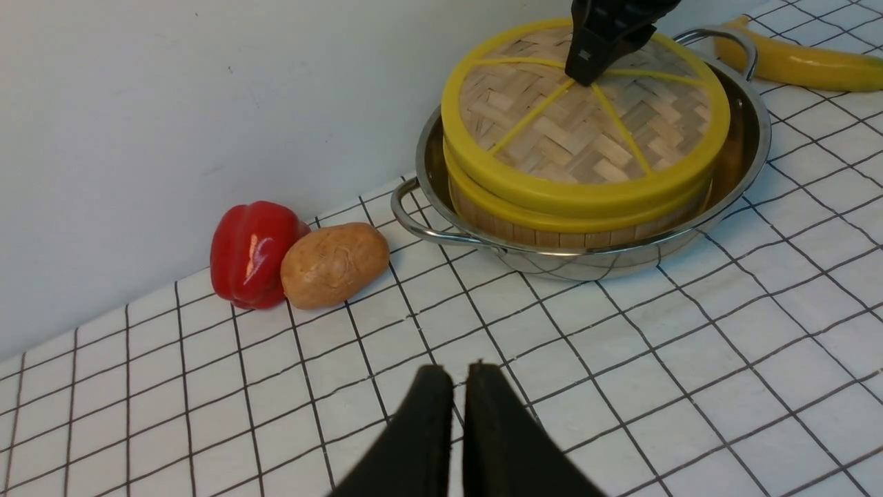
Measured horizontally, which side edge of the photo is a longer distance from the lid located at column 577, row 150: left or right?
Left.
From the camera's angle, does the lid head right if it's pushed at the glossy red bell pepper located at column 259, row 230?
No.
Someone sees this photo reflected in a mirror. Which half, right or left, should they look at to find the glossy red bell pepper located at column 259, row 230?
Right.
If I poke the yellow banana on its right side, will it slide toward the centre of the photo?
Yes.
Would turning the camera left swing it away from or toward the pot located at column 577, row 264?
Away from.
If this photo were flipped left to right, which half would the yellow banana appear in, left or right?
Left.
